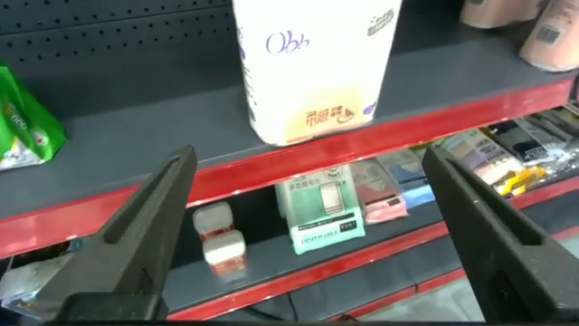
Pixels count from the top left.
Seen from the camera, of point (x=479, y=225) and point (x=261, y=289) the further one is point (x=261, y=289).
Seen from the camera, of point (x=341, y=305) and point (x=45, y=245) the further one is point (x=341, y=305).
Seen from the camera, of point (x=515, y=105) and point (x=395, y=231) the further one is point (x=395, y=231).
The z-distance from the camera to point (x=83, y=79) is 42.9cm.
